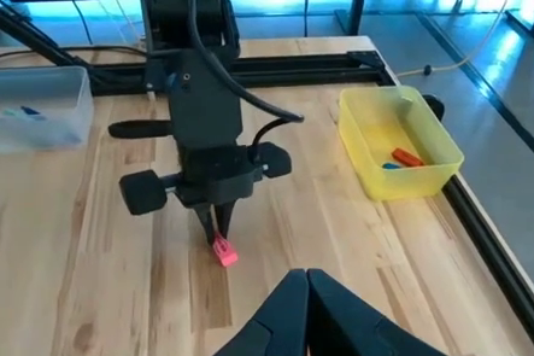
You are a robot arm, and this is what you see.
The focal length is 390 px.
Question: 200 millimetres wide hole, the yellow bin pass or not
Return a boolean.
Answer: true

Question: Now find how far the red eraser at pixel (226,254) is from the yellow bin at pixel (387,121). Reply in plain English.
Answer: approx 373 millimetres

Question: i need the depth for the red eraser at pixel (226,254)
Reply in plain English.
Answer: It's about 469 millimetres away.

